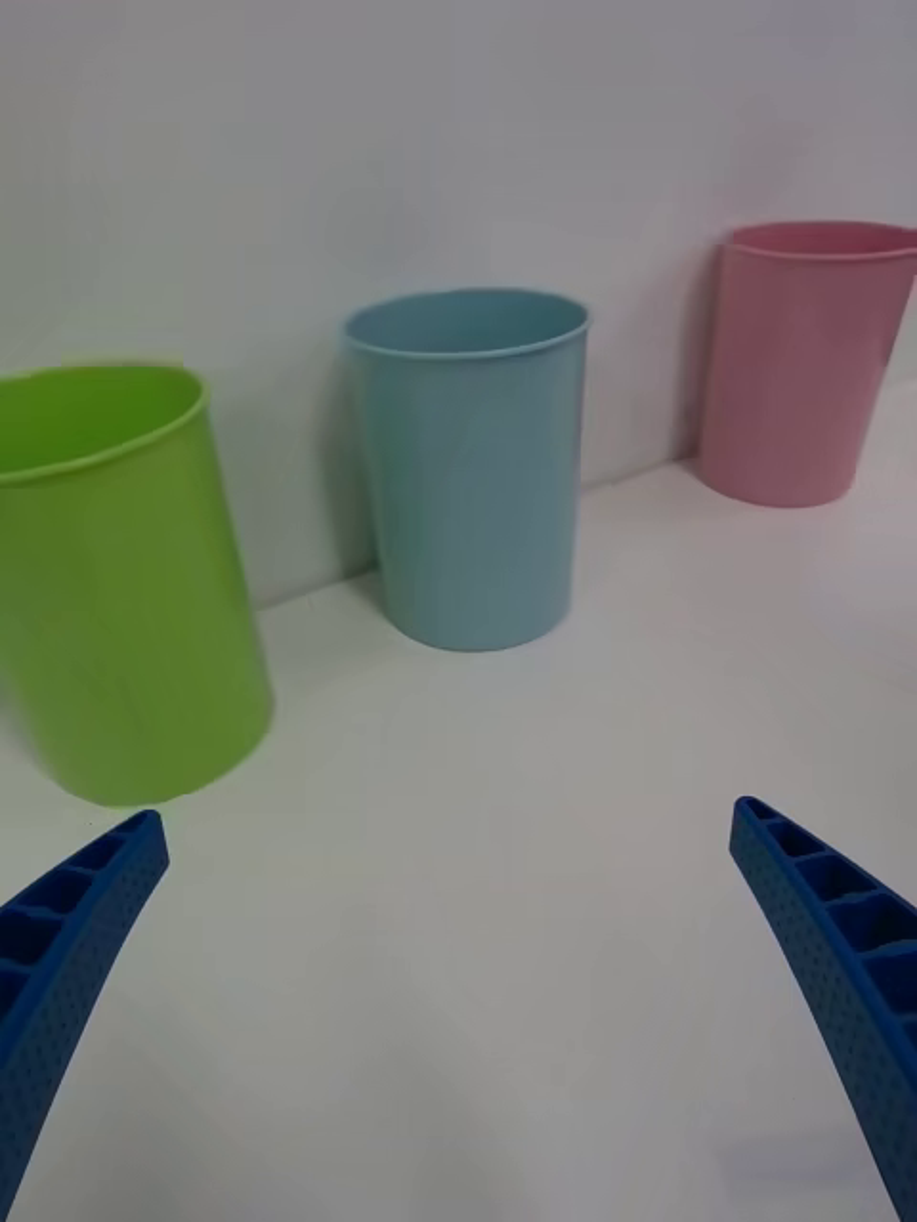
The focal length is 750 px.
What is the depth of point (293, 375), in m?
0.548
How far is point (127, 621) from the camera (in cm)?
39.4
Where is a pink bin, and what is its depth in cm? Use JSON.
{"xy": [803, 340], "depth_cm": 62.9}
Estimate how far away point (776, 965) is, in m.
0.359
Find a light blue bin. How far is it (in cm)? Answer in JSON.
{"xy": [472, 430], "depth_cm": 46.0}
